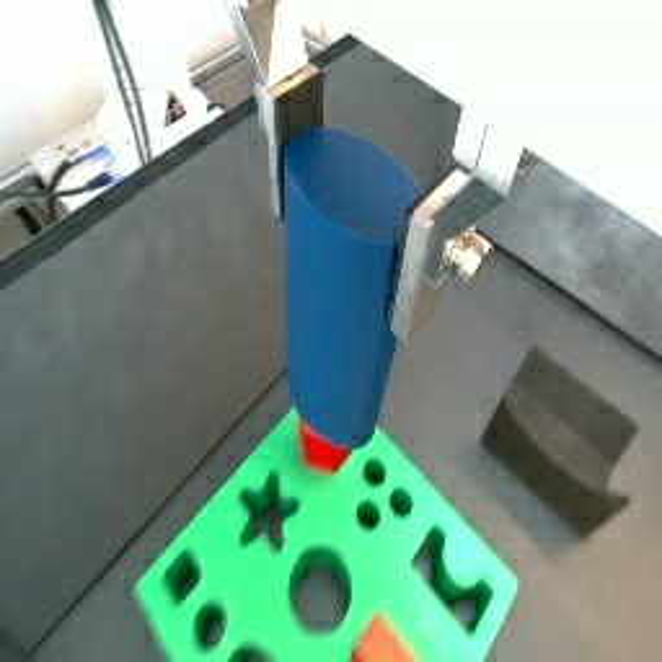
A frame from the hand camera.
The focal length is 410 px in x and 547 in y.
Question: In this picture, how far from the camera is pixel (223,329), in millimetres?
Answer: 447

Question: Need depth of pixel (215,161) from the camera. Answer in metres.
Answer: 0.440

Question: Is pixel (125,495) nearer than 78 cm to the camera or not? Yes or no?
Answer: yes

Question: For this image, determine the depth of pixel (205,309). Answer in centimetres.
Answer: 43.6

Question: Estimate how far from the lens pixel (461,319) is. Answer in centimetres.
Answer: 53.5

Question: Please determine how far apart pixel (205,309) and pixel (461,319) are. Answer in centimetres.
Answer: 32.5

